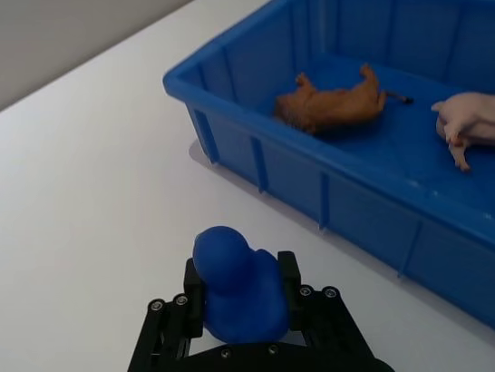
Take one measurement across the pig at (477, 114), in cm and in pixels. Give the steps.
Real size ≈ 3.7 cm
Endpoints: (466, 92), (493, 146)
Apparent size = √((493 - 466)² + (146 - 92)²) = 60 px
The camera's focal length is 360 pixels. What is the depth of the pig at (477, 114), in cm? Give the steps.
Distance = focal length × real size / apparent size = 360 × 3.7 / 60 = 22.2 cm
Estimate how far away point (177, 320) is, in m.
0.145
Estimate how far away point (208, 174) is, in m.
0.258
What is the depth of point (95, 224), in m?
0.244
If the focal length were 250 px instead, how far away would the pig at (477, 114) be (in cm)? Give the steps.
Distance = focal length × real size / apparent size = 250 × 3.7 / 60 = 15.4 cm
